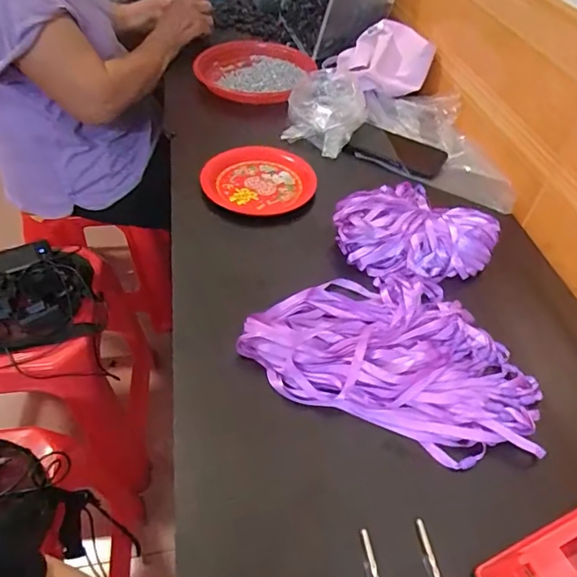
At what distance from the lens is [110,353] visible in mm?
1432

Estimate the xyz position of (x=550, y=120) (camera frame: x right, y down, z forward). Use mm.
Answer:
(359, -230, 660)

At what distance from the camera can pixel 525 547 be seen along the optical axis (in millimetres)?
364

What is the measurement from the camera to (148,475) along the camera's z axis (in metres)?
1.219

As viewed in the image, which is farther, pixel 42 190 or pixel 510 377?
pixel 42 190

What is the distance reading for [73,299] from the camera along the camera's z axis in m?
0.901

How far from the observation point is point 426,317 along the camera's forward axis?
1.787ft

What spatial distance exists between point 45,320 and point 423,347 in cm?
68.9

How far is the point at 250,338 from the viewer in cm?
50.0

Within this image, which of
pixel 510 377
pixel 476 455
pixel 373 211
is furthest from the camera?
pixel 373 211

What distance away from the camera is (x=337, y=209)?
0.634 meters

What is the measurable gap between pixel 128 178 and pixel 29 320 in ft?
1.214

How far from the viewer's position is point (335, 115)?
2.505ft

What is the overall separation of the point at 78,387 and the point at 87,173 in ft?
1.474

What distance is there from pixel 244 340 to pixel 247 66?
74.2 cm

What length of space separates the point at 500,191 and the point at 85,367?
2.483 feet

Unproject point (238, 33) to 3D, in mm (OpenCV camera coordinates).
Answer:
(-119, -612, 1154)

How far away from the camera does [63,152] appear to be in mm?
996

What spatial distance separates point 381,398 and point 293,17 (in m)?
1.015

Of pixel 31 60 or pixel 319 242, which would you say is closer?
pixel 319 242

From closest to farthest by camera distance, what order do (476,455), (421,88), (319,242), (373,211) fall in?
(476,455) → (373,211) → (319,242) → (421,88)

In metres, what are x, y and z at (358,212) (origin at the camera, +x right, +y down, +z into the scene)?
(0.090, -0.098, 0.624)
